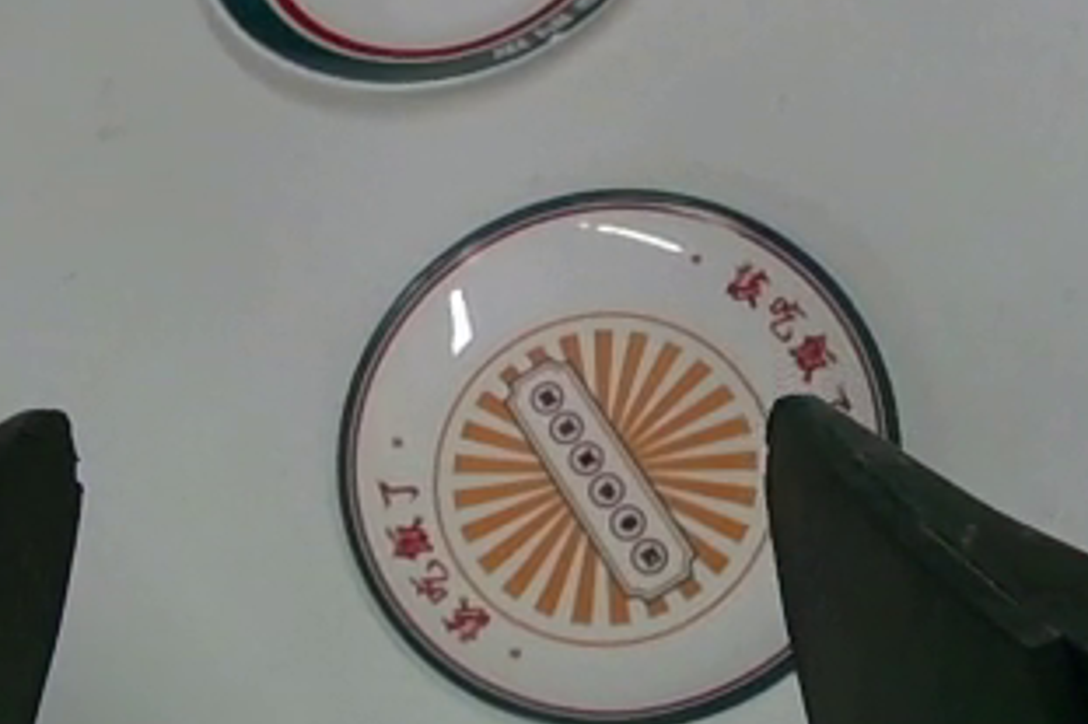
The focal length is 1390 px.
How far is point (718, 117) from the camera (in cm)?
49.9
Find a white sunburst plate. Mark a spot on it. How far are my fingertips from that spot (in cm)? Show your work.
Where the fingertips would meet: at (420, 433), depth ~ 14.9 cm
White sunburst plate: at (550, 445), depth ~ 45.6 cm
Forward = object depth - fingertip depth = 45.6 - 14.9 = 30.7 cm
Right of the fingertips ~ 3.2 cm
Down from the fingertips ~ 4.4 cm
Distance = sqrt(forward**2 + right**2 + down**2) = sqrt(30.7**2 + 3.2**2 + 4.4**2) = 31.2 cm
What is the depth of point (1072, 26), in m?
0.486
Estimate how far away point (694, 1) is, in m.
0.523
